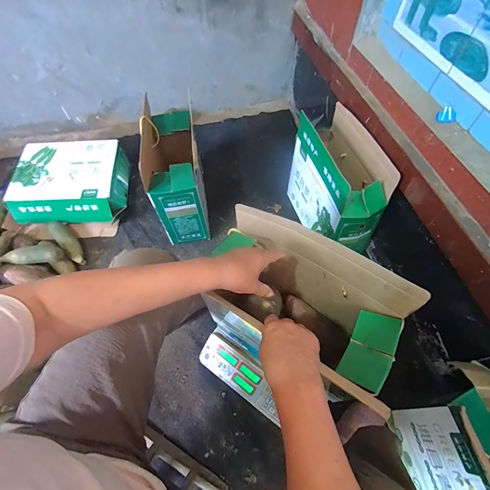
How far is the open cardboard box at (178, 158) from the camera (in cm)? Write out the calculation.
Edge pixels: (146, 92), (171, 243)
Real span ~ 51.0 cm
Span in the image = sqrt((171 - 146)**2 + (243 - 92)**2) = 153 px
Focal length ~ 280 px
Distance = focal length * real span / span in the image = 280 * 51.0 / 153 = 93.3 cm
